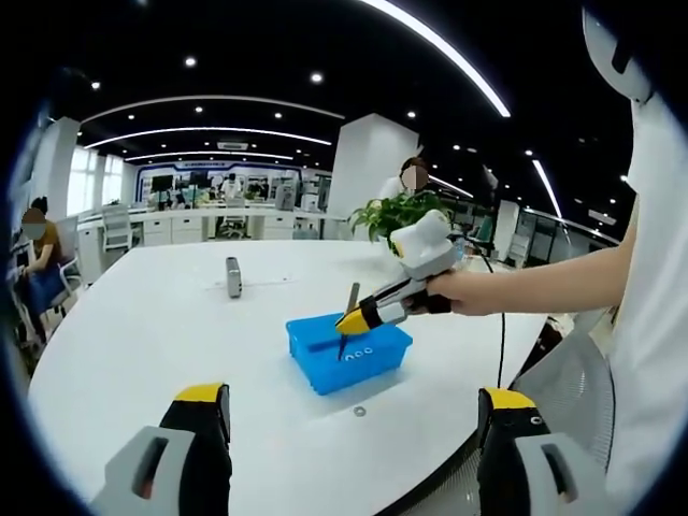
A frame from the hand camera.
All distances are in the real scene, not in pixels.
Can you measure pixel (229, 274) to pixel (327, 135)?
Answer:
473 cm.
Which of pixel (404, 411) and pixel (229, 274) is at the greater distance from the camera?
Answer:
Pixel (229, 274).
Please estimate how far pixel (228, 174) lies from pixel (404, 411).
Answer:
589 cm.
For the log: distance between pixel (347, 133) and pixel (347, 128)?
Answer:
11 cm.
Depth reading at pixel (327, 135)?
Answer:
409 cm.
